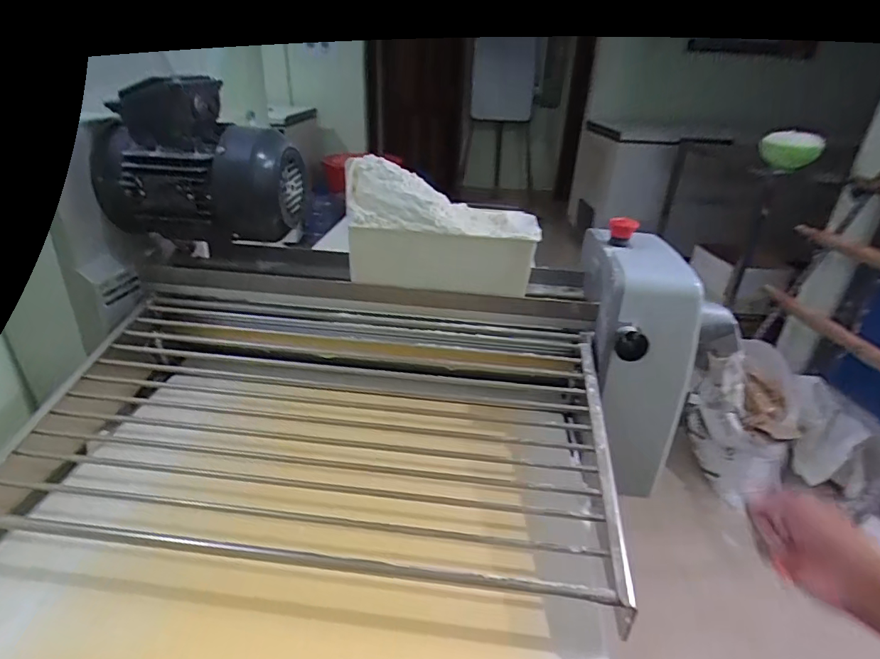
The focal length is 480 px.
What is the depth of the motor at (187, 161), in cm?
66.7
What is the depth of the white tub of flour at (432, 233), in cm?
67.7
